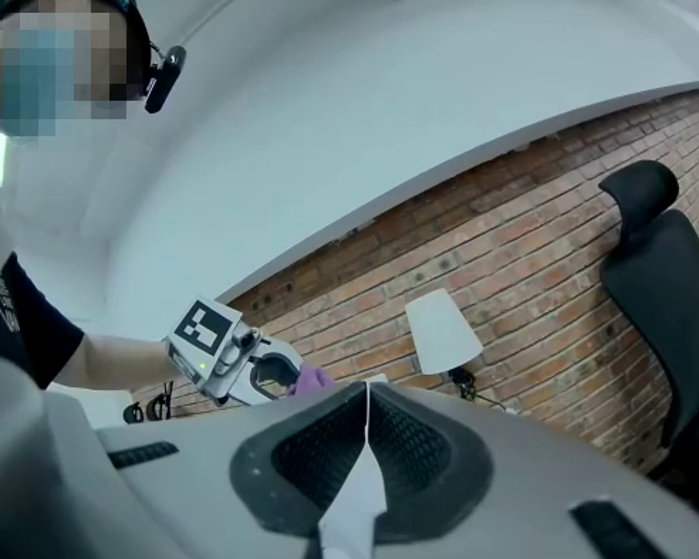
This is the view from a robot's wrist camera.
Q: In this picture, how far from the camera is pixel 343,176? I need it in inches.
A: 24.4 inches
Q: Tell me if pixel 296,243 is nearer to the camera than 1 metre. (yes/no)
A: yes
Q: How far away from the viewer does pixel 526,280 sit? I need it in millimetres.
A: 502 millimetres
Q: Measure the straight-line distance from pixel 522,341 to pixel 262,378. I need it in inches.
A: 25.2 inches
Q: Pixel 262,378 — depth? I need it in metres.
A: 0.270 metres
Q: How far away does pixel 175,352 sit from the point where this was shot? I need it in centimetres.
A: 19.7 centimetres
